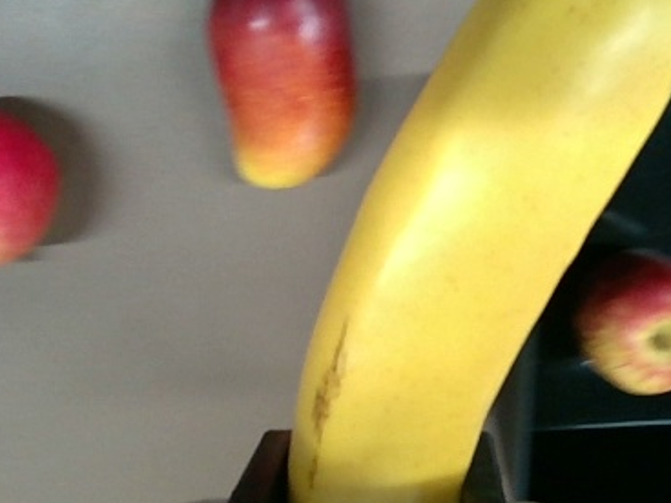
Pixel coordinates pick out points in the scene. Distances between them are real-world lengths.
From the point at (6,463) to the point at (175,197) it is two hundred one millimetres.
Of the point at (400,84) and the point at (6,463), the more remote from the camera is the point at (6,463).
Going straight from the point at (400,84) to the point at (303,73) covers seventy-three millimetres.
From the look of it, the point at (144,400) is four hundred thirty-five millimetres from the camera.
